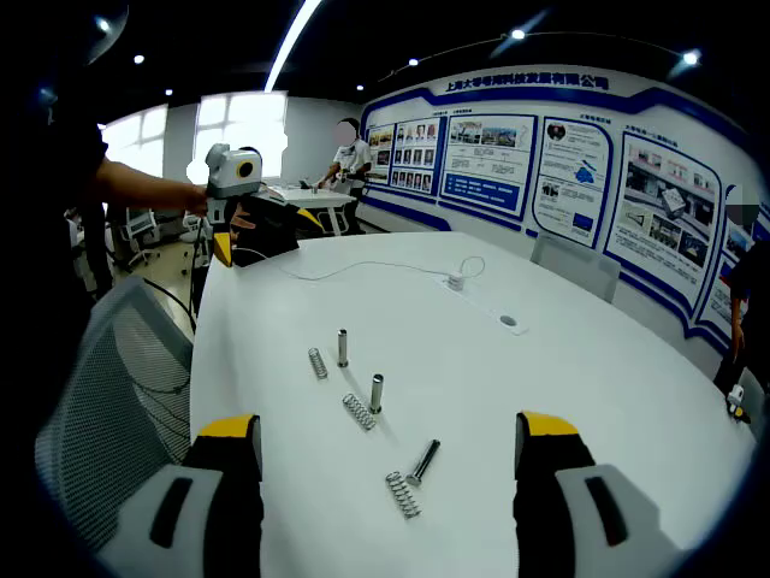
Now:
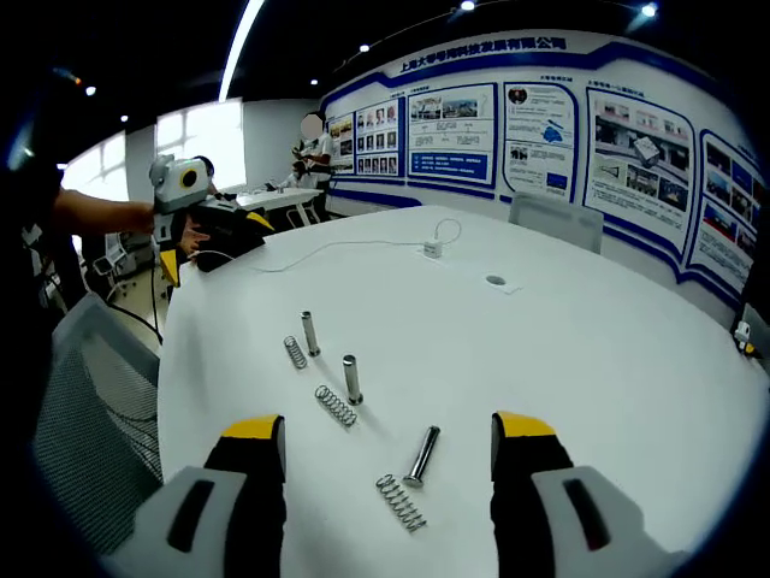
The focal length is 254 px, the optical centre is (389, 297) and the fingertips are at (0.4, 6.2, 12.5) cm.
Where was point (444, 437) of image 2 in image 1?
[441, 450]
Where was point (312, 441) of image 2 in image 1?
[332, 439]
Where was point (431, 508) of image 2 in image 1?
[425, 503]
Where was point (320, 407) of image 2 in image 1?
[346, 411]
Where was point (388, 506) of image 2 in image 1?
[392, 496]
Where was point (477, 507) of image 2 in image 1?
[466, 508]
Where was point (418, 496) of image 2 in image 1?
[416, 492]
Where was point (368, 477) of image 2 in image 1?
[379, 472]
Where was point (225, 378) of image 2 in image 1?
[257, 376]
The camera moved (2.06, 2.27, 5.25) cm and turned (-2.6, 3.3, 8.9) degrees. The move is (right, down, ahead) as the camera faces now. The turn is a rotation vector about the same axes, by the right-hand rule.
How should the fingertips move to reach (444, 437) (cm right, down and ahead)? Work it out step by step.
Match in image 1: (441, 450)
Lens distortion: too large to triangulate
Depth by eye ≈ 20.0 cm
Right of the camera ≈ 4.9 cm
Down from the camera ≈ 12.5 cm
Offset = (right, down, depth) − fingertips = (4.9, 12.5, 20.0) − (0.4, 6.2, 12.5) = (4.5, 6.3, 7.5) cm
Between the fingers? no
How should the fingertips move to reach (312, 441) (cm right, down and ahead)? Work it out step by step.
Match in image 1: (332, 439)
Lens distortion: too large to triangulate
Depth by eye ≈ 19.5 cm
Right of the camera ≈ -7.0 cm
Down from the camera ≈ 12.9 cm
Offset = (right, down, depth) − fingertips = (-7.0, 12.9, 19.5) − (0.4, 6.2, 12.5) = (-7.4, 6.7, 7.0) cm
Between the fingers? no
